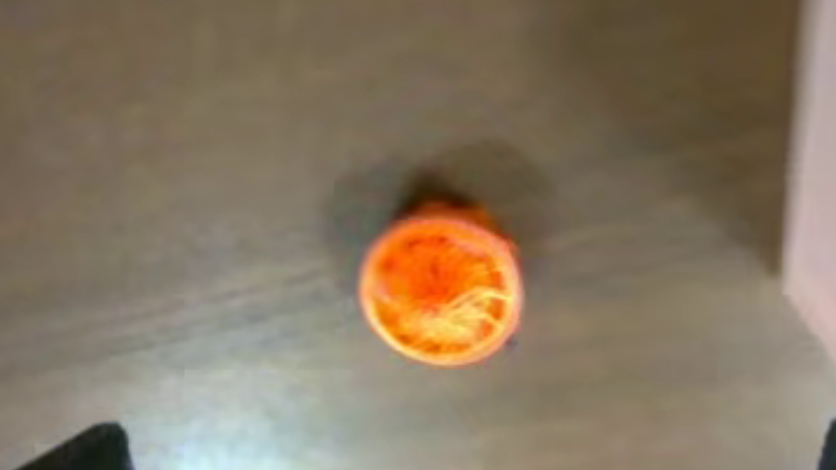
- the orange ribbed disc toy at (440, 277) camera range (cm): 23.9
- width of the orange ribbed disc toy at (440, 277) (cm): 5.2
